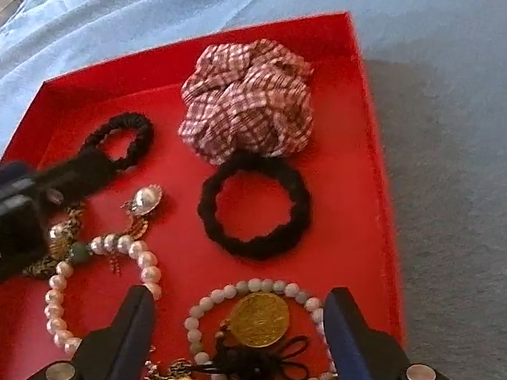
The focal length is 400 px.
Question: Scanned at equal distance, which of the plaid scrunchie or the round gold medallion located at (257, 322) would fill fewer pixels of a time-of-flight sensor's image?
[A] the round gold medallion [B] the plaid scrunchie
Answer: A

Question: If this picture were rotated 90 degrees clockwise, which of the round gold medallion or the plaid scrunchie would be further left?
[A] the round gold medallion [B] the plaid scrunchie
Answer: A

